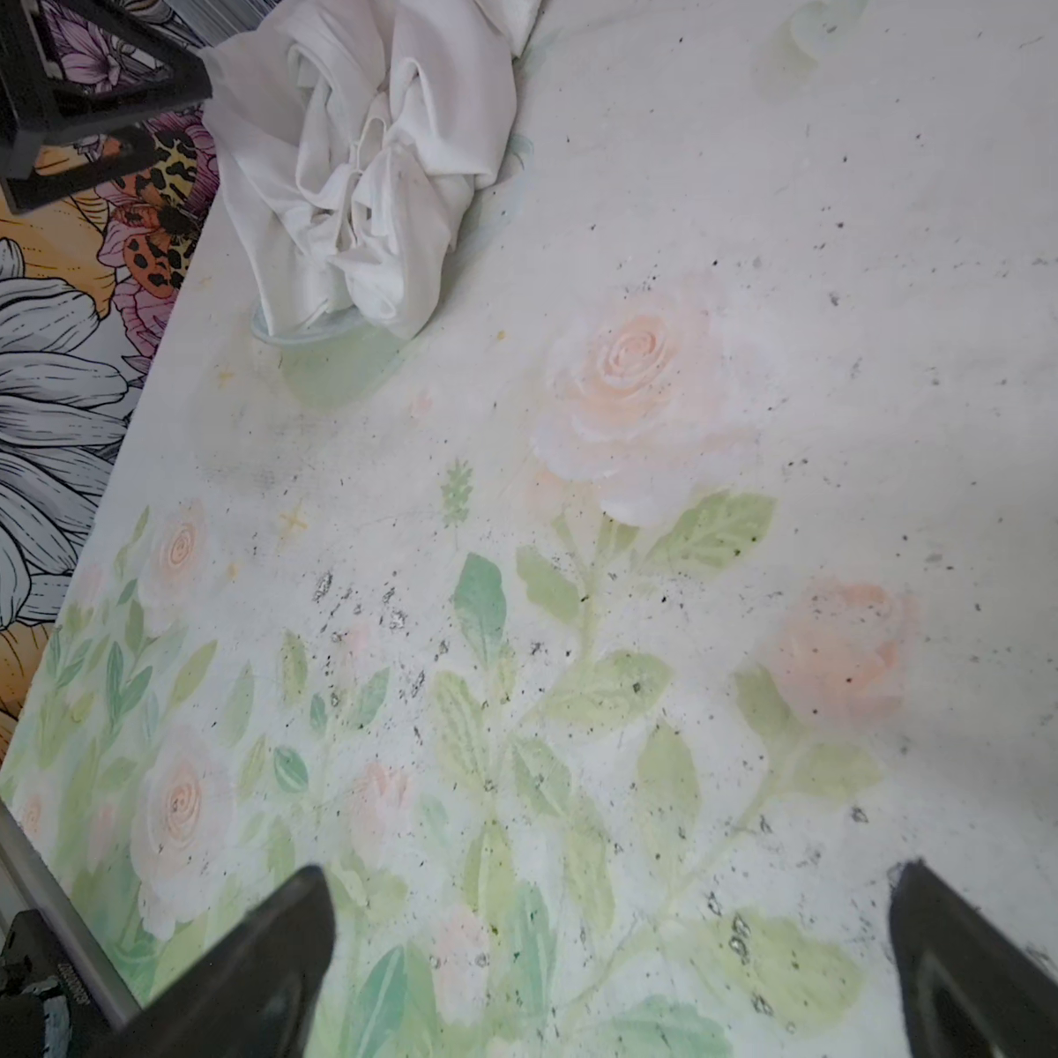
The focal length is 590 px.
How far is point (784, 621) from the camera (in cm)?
20.6
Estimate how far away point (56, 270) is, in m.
0.543
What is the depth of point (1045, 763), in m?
0.162
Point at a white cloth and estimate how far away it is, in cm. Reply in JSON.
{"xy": [358, 141], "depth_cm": 33.7}
